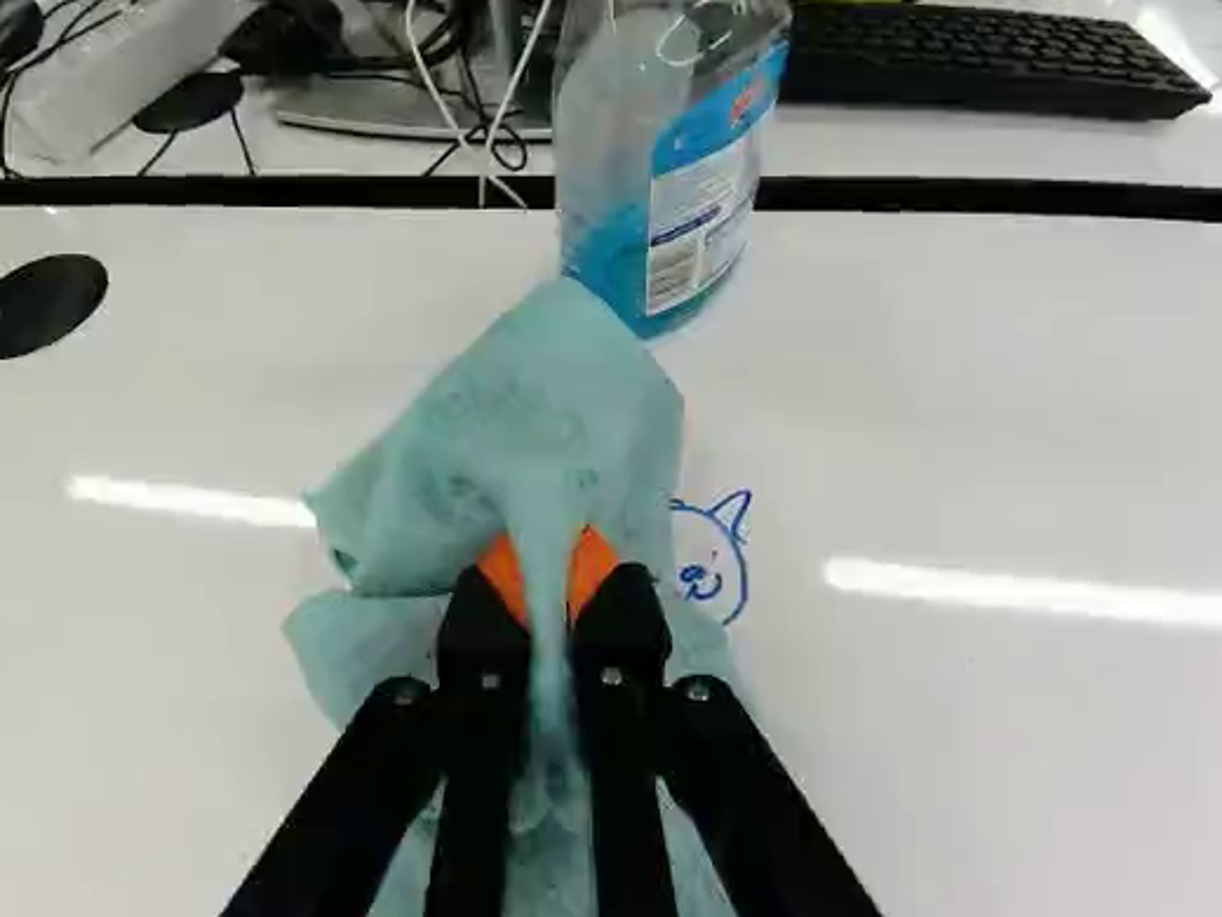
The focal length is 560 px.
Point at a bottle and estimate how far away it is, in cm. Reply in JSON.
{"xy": [677, 15], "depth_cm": 19.7}
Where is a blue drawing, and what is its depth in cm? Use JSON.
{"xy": [708, 532], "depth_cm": 24.0}
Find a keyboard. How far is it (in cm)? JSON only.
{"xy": [882, 55], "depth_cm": 35.9}
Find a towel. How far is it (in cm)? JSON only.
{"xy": [548, 433], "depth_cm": 15.2}
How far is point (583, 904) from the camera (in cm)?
13.4
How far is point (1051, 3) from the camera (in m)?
0.436
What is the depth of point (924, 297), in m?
0.297
